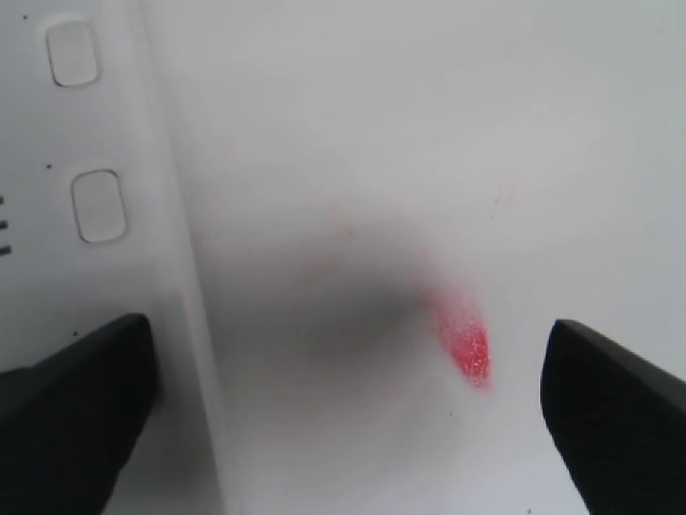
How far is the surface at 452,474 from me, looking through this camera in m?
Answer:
around 0.153 meters
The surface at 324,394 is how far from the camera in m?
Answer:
around 0.153 meters
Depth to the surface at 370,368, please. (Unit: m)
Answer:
around 0.155 meters
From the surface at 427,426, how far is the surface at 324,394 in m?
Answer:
around 0.031 meters
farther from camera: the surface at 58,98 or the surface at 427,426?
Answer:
the surface at 427,426
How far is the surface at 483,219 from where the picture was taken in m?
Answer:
around 0.164 meters
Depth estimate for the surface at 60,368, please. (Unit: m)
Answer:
around 0.090 meters
